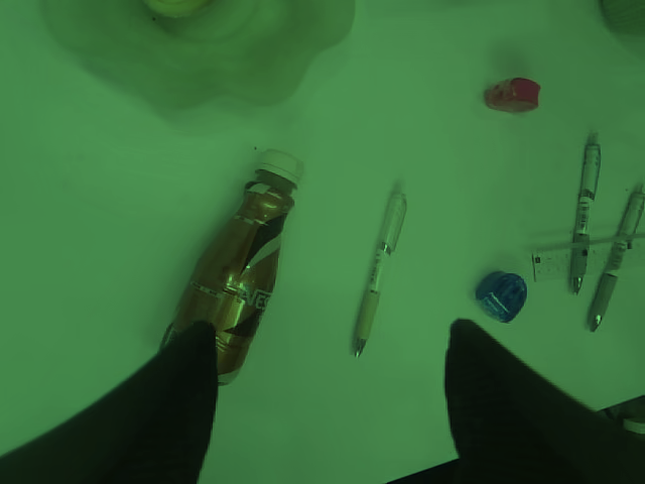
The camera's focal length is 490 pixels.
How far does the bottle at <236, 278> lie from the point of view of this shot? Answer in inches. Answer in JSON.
{"result_in": 12.9}
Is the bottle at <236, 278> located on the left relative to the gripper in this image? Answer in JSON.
{"result": true}
